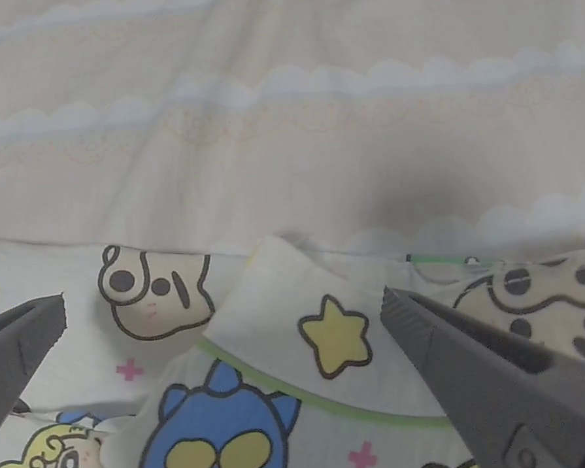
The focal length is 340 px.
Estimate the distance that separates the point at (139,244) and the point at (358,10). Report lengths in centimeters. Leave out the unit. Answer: 15.8
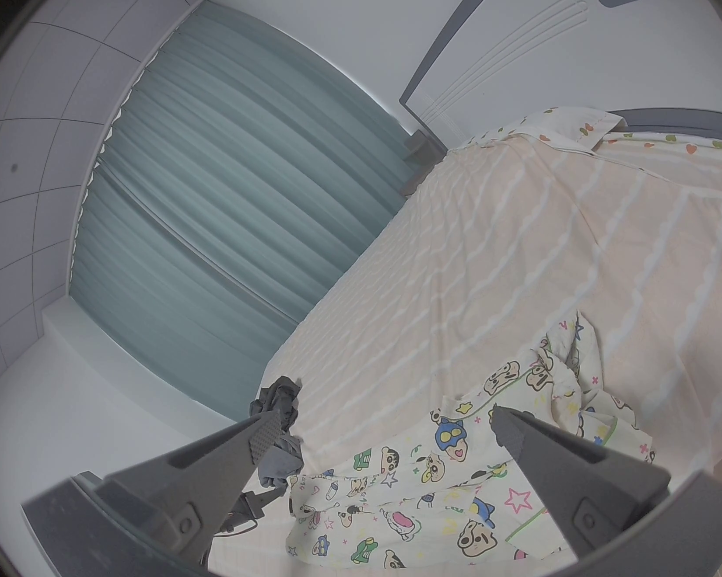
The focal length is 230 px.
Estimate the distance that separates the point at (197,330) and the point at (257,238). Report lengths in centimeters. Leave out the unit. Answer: 107.2
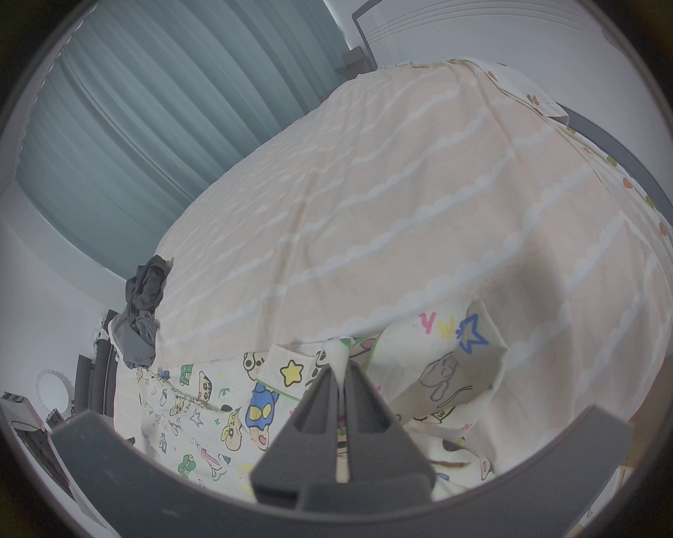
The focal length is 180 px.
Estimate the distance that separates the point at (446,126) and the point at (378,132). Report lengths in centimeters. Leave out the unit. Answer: 11.7
